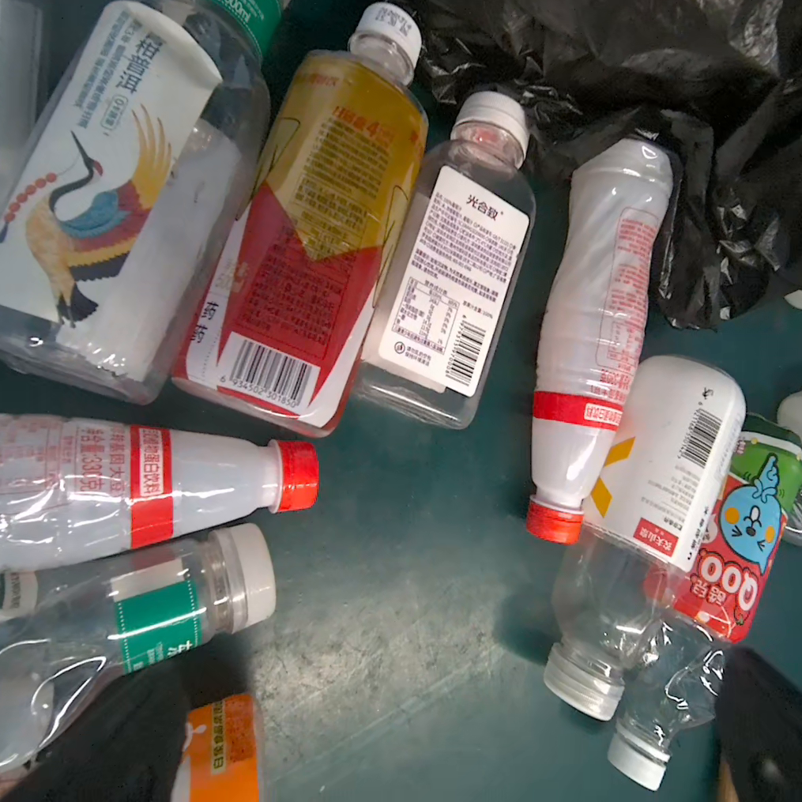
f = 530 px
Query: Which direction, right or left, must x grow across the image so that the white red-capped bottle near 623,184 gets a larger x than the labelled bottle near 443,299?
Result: Right.
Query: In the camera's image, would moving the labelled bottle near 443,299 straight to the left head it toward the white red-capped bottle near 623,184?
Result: No.
